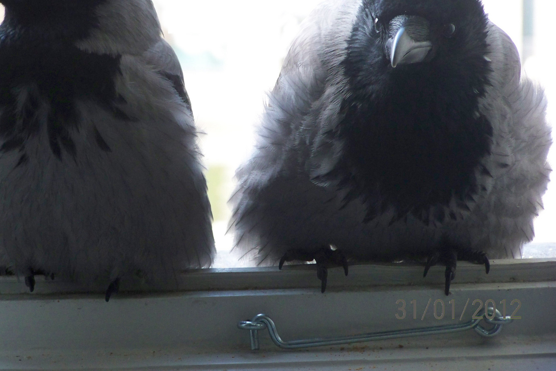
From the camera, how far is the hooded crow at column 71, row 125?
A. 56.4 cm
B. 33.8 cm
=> A. 56.4 cm
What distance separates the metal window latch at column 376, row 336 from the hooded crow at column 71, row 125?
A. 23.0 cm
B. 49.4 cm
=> A. 23.0 cm
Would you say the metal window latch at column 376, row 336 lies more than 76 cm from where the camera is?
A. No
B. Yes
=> A. No
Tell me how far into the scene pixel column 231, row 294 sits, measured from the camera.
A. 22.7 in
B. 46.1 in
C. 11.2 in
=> A. 22.7 in
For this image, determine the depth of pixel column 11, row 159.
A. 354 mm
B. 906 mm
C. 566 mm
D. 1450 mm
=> C. 566 mm
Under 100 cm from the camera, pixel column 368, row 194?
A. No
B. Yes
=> B. Yes
